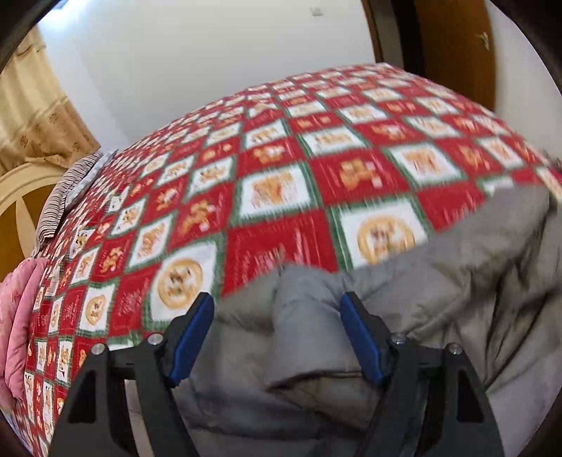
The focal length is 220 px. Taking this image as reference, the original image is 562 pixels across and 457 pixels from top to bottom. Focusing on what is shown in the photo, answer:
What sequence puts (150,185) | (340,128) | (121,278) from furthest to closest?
(150,185) → (340,128) → (121,278)

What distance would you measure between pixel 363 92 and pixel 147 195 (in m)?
0.547

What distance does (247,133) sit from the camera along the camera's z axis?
0.397 metres

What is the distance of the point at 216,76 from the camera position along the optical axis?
4.399ft

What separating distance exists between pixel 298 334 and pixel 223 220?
162 millimetres

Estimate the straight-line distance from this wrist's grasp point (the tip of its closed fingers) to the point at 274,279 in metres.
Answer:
0.011

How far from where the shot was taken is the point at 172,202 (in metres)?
0.319

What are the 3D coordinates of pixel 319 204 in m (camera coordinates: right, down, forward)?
(0.045, -0.035, 0.206)

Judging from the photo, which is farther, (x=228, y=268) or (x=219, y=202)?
(x=219, y=202)

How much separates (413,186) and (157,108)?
206.0 cm

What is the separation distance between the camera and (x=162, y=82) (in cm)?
127.9

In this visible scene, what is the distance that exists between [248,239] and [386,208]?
0.136 metres

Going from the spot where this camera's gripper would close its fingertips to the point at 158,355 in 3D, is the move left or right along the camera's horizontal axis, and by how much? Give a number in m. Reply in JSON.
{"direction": "left", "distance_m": 0.042}

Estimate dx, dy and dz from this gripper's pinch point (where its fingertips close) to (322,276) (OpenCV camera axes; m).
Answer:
(0.032, -0.011, 0.004)

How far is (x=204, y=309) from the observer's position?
0.100m

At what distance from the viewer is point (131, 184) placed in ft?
1.485

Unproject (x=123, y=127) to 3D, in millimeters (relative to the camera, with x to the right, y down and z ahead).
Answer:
(-1451, -1085, 1485)

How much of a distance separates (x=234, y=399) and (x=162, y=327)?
0.377 ft

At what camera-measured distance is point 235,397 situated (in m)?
0.097

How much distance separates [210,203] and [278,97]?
479 mm

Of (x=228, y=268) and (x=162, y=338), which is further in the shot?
(x=228, y=268)

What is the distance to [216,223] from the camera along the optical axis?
0.234 metres

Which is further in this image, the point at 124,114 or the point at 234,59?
the point at 124,114

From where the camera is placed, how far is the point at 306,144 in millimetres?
294

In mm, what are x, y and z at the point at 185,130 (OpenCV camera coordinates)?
(-295, -363, 607)

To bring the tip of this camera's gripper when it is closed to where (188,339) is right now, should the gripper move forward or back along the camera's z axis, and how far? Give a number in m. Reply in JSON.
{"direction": "back", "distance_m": 0.054}

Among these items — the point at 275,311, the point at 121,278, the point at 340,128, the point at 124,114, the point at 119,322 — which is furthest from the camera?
the point at 124,114
